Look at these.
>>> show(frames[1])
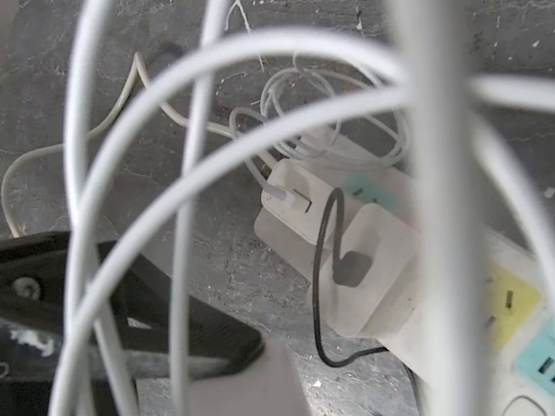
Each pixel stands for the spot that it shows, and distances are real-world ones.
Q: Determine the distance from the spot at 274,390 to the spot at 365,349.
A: 20.8 centimetres
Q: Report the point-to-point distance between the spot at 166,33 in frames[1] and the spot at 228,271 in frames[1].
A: 21.4 centimetres
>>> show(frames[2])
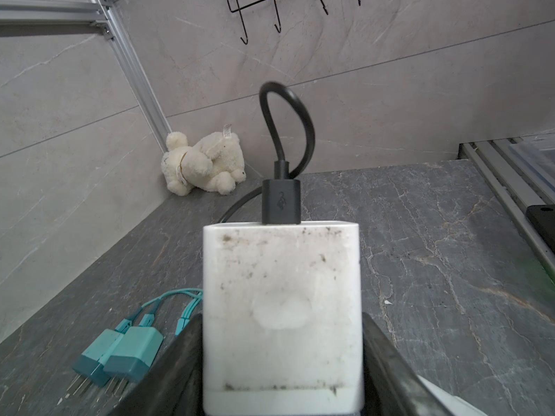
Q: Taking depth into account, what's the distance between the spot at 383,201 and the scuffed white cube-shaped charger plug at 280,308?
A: 37.1 centimetres
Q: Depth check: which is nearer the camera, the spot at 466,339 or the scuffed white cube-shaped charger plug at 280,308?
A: the scuffed white cube-shaped charger plug at 280,308
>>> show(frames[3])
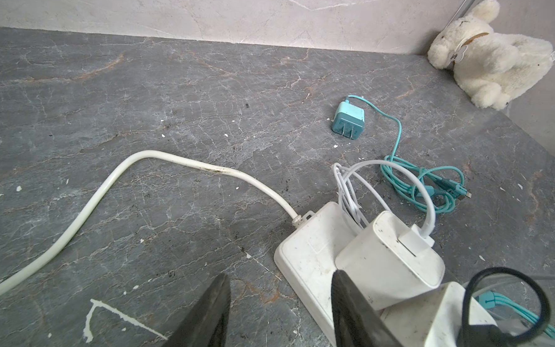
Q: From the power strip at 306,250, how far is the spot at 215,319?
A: 11.3 centimetres
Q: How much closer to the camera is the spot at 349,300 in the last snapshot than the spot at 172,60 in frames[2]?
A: 50.1 centimetres
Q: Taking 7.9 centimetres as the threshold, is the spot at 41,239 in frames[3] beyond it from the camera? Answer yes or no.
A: yes
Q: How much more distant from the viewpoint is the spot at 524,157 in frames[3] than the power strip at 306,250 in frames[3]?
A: 20.5 centimetres
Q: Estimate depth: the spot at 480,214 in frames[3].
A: 28.3 centimetres
